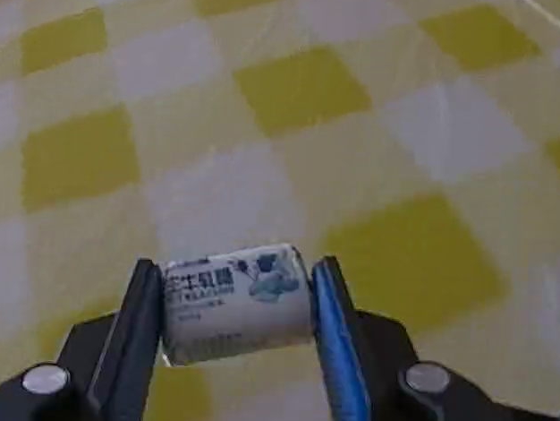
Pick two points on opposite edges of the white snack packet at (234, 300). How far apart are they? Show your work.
Physical span: about 2.3 cm
Edges: (226, 254), (244, 354)
Span in pixels = sqrt((244 - 226)^2 + (354 - 254)^2) = 102 px
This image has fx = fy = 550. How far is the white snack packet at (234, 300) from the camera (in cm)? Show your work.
Depth = focal length * physical span / span in pixels = 550 * 2.3 / 102 = 12.4 cm
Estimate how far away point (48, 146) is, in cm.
26.7
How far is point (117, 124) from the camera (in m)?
0.272
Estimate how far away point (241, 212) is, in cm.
22.4
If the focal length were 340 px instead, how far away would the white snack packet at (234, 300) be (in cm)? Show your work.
Depth = focal length * physical span / span in pixels = 340 * 2.3 / 102 = 7.7 cm
